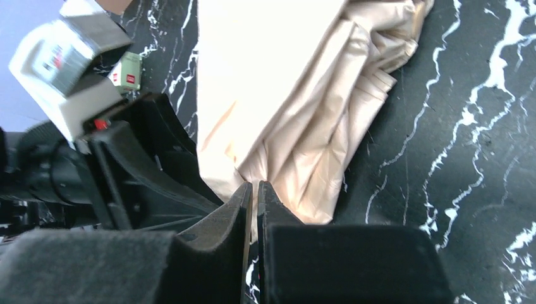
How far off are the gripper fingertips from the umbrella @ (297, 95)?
About 6.0 cm.
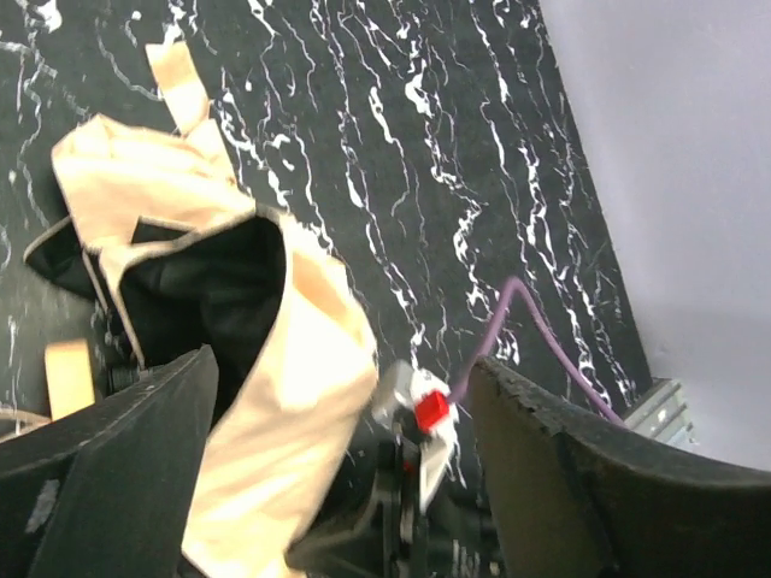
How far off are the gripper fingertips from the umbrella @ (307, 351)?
About 7.2 cm.
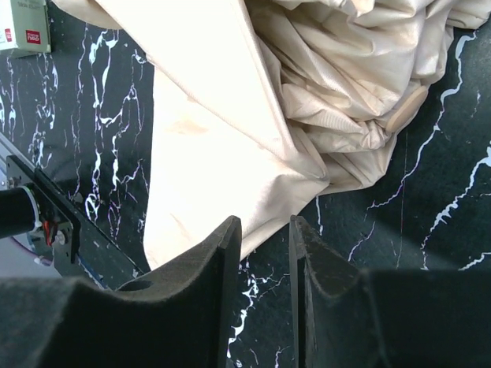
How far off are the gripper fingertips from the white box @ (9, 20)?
About 38.0 cm.
